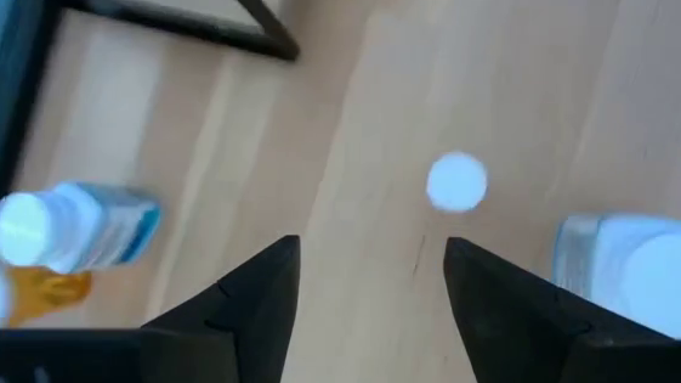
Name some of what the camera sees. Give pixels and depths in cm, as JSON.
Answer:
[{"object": "small white cap", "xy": [457, 182], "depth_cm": 17.9}, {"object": "white-capped bottle", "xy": [650, 270], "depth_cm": 14.2}]

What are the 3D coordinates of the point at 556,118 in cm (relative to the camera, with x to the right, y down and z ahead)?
(12.6, -4.3, 22.9)

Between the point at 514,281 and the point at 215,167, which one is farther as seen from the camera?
the point at 215,167

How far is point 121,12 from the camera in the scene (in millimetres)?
283

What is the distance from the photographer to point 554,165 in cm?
22.8

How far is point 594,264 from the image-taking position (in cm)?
16.6

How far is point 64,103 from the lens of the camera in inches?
11.92

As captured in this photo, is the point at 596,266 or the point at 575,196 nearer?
the point at 596,266

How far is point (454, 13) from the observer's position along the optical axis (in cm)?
24.4

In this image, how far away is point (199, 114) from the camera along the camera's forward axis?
278mm

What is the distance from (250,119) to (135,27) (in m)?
0.121

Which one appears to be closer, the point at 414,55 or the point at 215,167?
the point at 414,55

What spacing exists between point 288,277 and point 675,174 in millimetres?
234

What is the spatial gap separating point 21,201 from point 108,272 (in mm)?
99

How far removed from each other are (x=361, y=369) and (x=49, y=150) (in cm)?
28.6

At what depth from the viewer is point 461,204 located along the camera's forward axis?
17.9 centimetres

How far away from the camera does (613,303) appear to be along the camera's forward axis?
0.153m

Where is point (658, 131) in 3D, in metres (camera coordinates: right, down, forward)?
(0.177, -0.033, 0.217)
